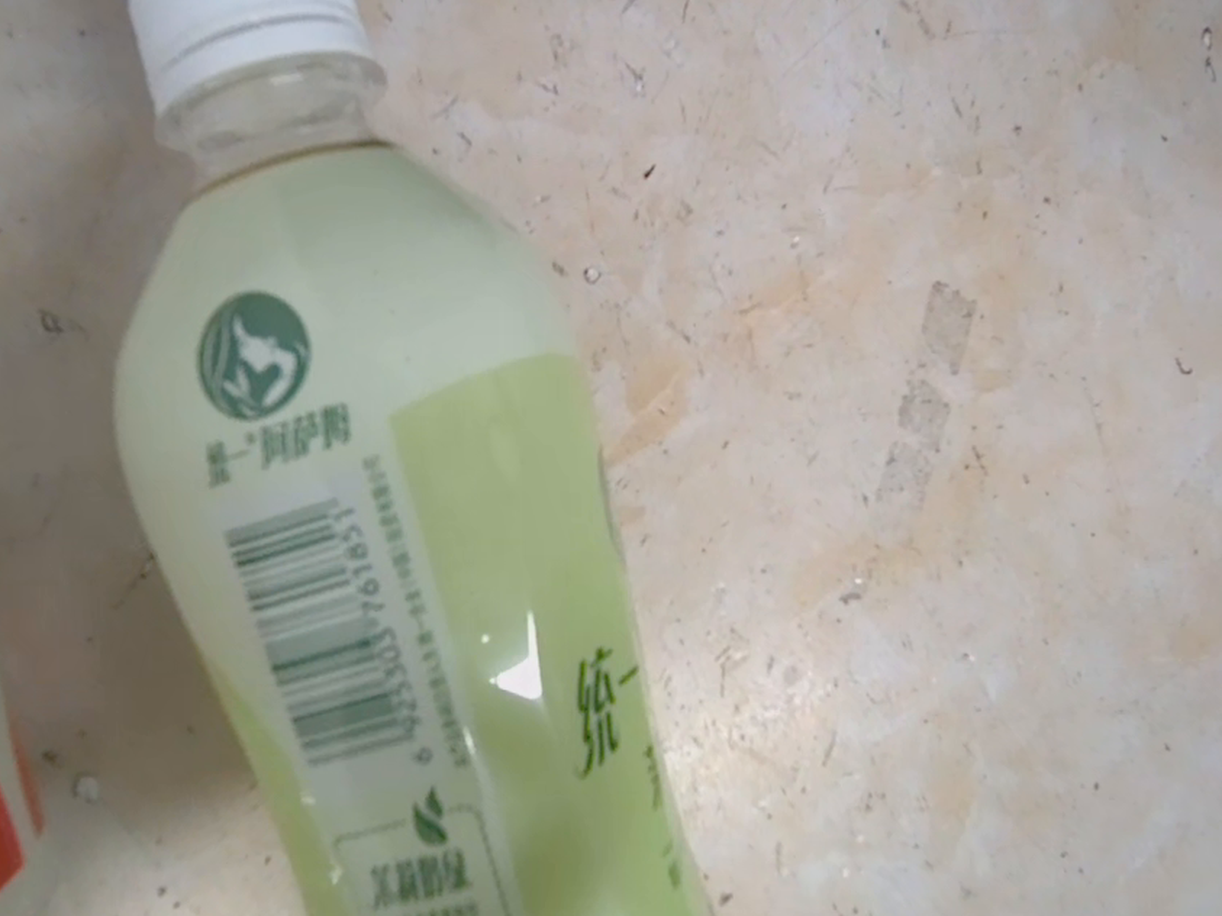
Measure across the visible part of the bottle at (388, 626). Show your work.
Real size ≈ 5.0 cm
Opposite edges: (208, 676), (621, 562)
Size in pixels = √((621 − 208)² + (676 − 562)²) = 428 px
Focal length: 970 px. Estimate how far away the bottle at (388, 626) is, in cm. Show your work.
Distance from the camera = focal length × real size ÷ size in pixels = 970 × 5.0 ÷ 428 = 11.3 cm
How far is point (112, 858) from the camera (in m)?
0.153
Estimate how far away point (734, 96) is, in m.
0.194
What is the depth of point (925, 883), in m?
0.209
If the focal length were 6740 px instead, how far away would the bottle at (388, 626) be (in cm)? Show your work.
Distance from the camera = focal length × real size ÷ size in pixels = 6740 × 5.0 ÷ 428 = 78.7 cm
